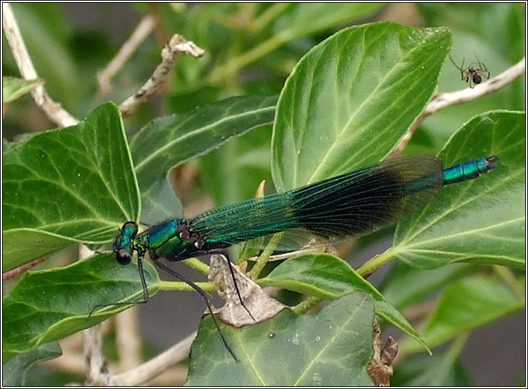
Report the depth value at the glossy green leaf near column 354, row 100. I'd say 11.0 centimetres.
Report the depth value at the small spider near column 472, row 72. I'd say 13.6 centimetres.
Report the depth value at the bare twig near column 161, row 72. I'd say 11.6 centimetres.
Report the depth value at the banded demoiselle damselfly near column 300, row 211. I'd say 12.3 centimetres.
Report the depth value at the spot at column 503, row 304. I'd say 15.0 centimetres.
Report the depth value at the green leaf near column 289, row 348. I'd say 9.9 centimetres.
